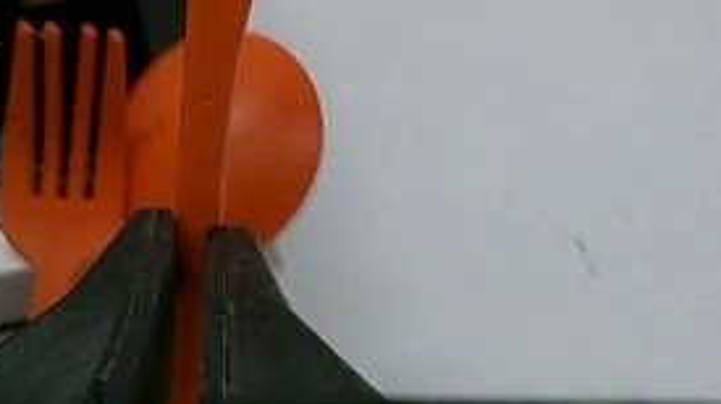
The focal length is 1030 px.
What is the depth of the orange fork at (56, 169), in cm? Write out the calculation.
Physical size ≈ 2.3 cm
Edge pixels: (0, 168), (124, 172)
Size in the image = √((124 - 0)² + (172 - 168)²) = 124 px
Depth = focal length × physical size / size in the image = 1030 × 2.3 / 124 = 19.1 cm
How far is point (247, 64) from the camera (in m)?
0.186
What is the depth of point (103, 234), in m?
0.183
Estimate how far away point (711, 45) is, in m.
0.412
